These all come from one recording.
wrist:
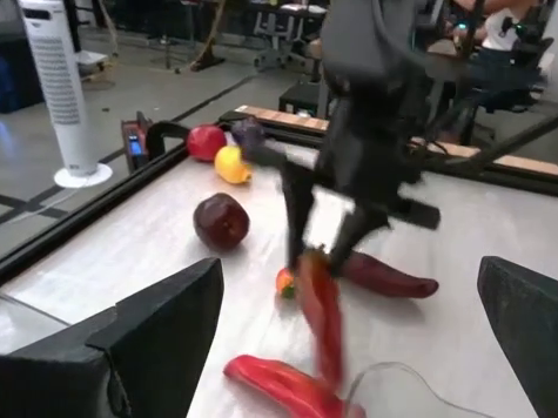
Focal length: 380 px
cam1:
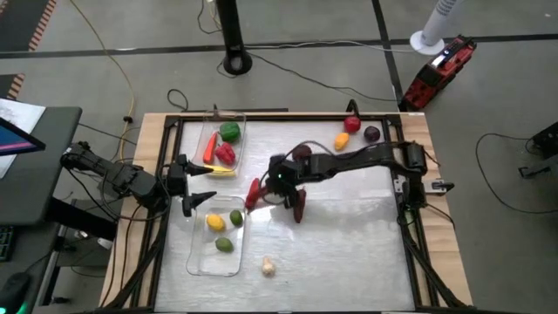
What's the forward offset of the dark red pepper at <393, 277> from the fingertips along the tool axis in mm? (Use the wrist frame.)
275 millimetres

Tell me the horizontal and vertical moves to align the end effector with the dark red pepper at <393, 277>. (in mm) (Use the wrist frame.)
74 millimetres to the right; 159 millimetres down

